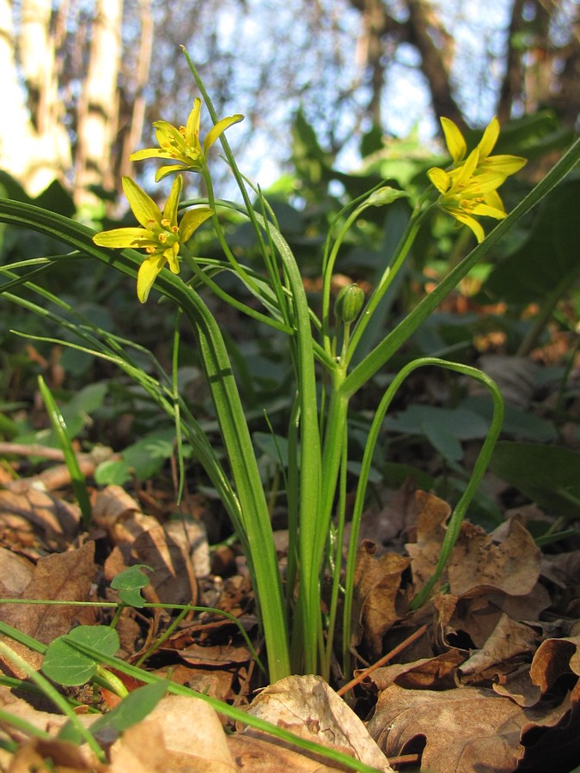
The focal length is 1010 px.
<question>Which is at less depth: the dry brown leaf located at x=377, y=595 or the green leaf located at x=121, y=713?</question>
<answer>The green leaf.</answer>
<question>Of the flower cluster located at x=148, y=211 and the narrow grass-like leaf located at x=67, y=453, which sits deeper in the scene?</question>
<answer>The narrow grass-like leaf.</answer>
<question>Please tell me the depth of the yellow flower located at x=473, y=178 as seen from the camera.</question>
<answer>22.4 cm.</answer>
<question>Of point x=567, y=580 and point x=157, y=215, which has the smaller depth?</question>
<answer>Point x=157, y=215.</answer>
<question>Along the viewing direction, how far away is the thin dry stick located at x=382, y=660?</question>
<answer>23.0 cm.</answer>
